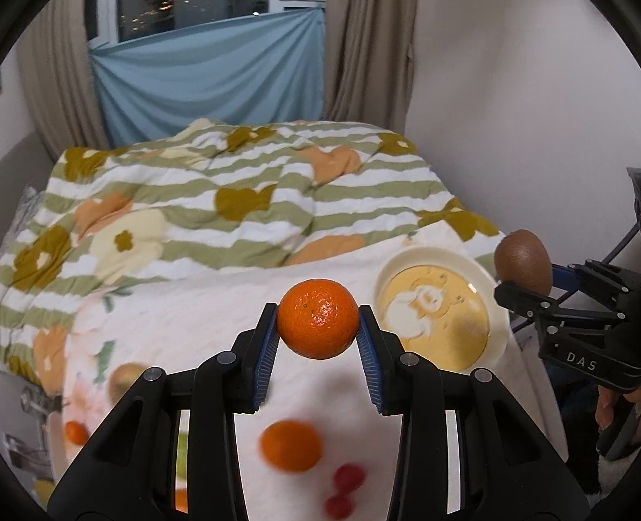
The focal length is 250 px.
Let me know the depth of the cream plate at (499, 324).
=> around 270 millimetres
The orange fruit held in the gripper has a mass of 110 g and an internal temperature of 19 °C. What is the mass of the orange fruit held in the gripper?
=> The mass of the orange fruit held in the gripper is 110 g.
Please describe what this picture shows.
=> A black gripper holds an orange fruit above a pale cloth with a plate and other round items on it, while another gripper holds a brown oval object at the right, in front of a bed with floral bedding.
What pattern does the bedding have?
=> Green and white stripes with large flowers.
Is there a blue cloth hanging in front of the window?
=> Yes, there is.
